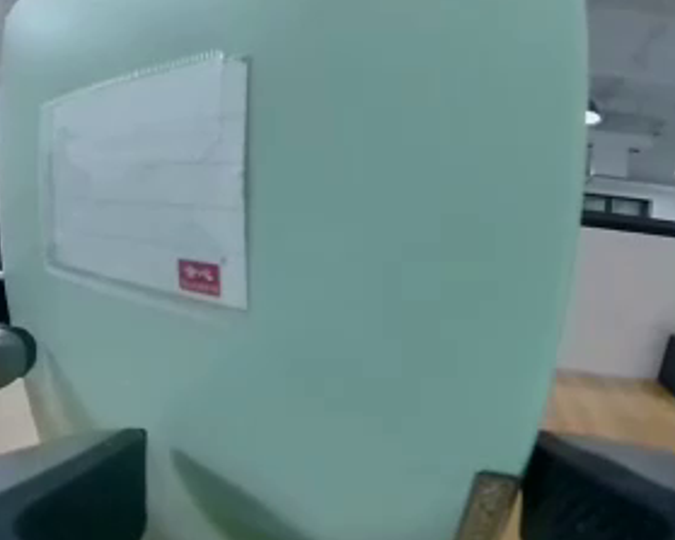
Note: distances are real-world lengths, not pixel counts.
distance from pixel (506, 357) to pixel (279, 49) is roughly 7.7 cm
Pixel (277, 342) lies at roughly 8.3 cm from the camera.
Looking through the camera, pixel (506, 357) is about 6.1 cm away.
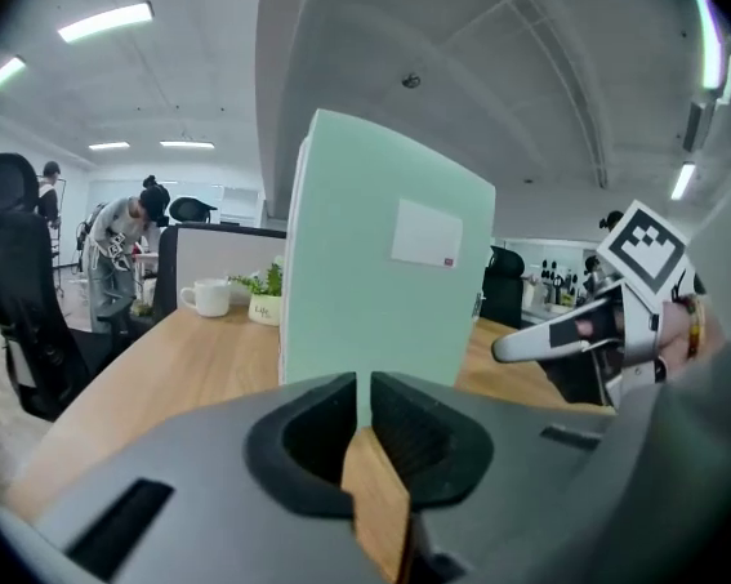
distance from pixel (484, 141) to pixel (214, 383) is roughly 449.2 cm
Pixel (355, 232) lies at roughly 15.3 cm from the camera.
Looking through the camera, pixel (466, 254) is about 20.9 cm away.
